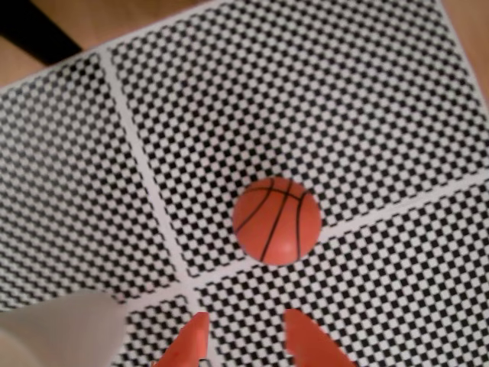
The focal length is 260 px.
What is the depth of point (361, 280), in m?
0.206
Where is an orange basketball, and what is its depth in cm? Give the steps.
Pixel: (277, 214)
Endpoints: (237, 201), (315, 240)
Span in the image = sqrt((315 - 237)**2 + (240 - 201)**2) = 87 px
Actual span ~ 5.5 cm
Depth = focal length * actual span / span in the image = 260 * 5.5 / 87 = 16.4 cm
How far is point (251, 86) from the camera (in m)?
0.218
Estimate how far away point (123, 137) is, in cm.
22.3
